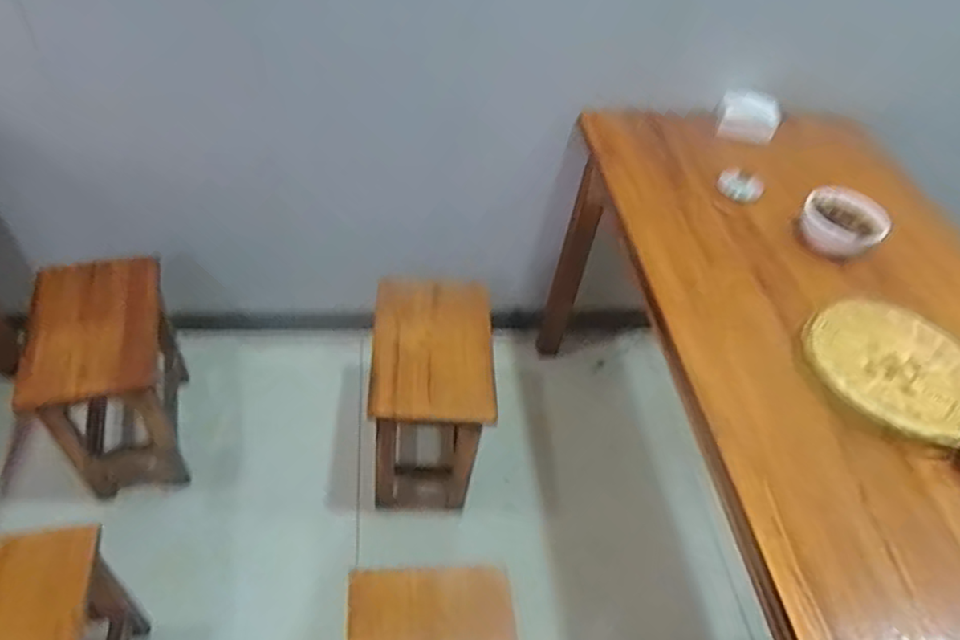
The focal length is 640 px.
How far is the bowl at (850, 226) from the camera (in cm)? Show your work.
Edges: (797, 223), (892, 223)
Actual size ≈ 15.7 cm
Size in the image = 892 - 797 = 95 px
Distance = focal length · actual size / size in the image = 640 · 15.7 / 95 = 105.8 cm
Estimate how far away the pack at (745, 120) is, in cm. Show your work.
Edges: (716, 116), (782, 116)
Actual size ≈ 13.0 cm
Size in the image = 782 - 716 = 66 px
Distance = focal length · actual size / size in the image = 640 · 13.0 / 66 = 126.1 cm
